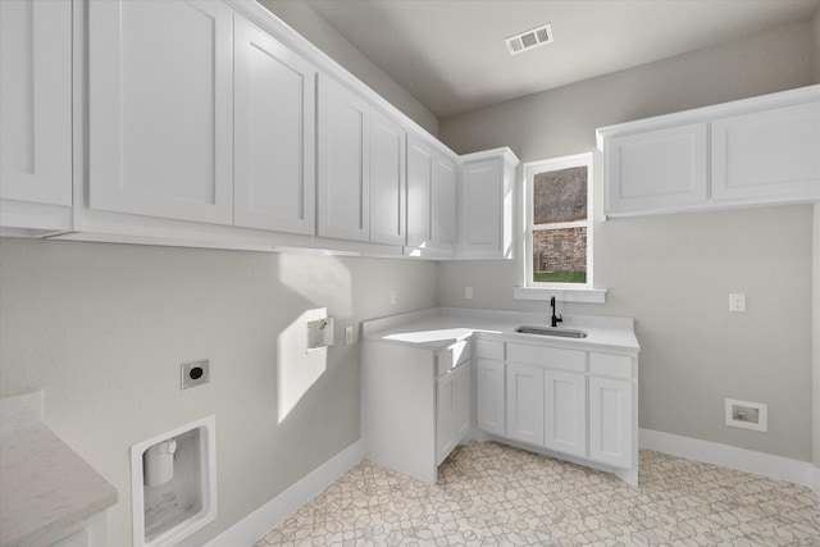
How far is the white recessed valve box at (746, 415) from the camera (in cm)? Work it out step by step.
Edge pixels: (725, 411), (767, 418)
Physical size ≈ 28.8 cm
Apparent size = √((767 - 725)² + (418 - 411)²) = 43 px
Focal length ≈ 340 px
Distance from the camera = focal length × physical size / apparent size = 340 × 28.8 / 43 = 227.7 cm
